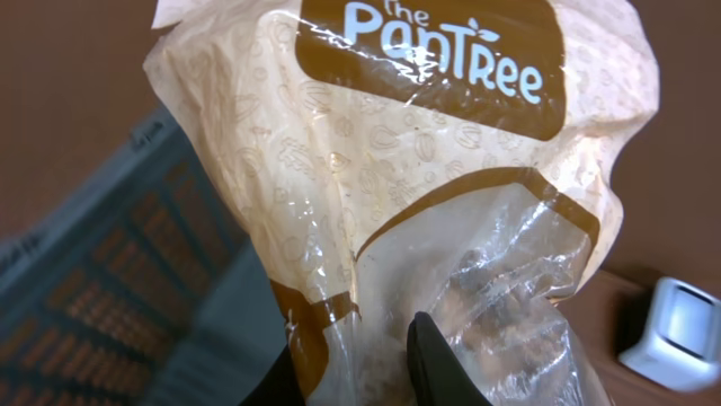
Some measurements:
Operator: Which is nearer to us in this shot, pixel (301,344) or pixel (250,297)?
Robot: Pixel (301,344)
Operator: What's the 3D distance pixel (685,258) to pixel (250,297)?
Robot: Approximately 61.0 cm
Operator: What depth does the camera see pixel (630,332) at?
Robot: Approximately 53.1 cm
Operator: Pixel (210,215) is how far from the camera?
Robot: Approximately 37.6 cm
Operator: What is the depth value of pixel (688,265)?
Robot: Approximately 52.7 cm
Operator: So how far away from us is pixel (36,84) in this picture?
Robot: Approximately 48.3 cm
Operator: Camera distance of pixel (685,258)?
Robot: Approximately 52.2 cm
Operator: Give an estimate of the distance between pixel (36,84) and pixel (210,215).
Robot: Approximately 34.4 cm
